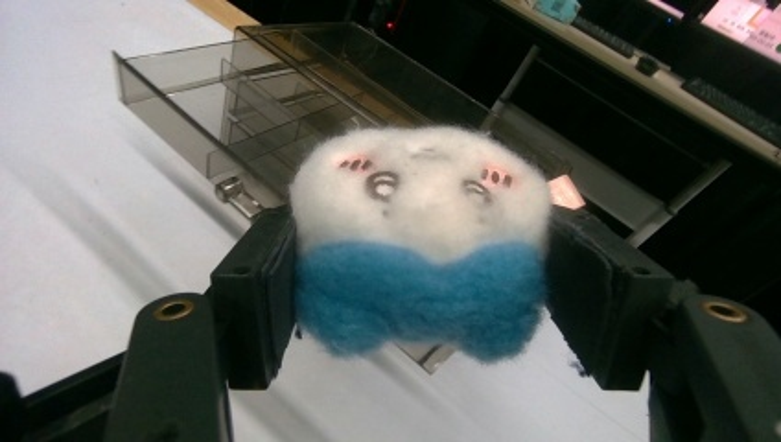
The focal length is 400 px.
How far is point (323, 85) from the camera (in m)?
0.257
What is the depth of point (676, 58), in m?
1.413
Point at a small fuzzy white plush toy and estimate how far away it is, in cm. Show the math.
Pixel: (419, 251)
Edges: (297, 236), (544, 246)
Apparent size = √((544 - 297)² + (246 - 236)²) = 247 px
True size ≈ 5.3 cm
Distance = focal length × true size / apparent size = 400 × 5.3 / 247 = 8.6 cm
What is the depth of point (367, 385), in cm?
23.3
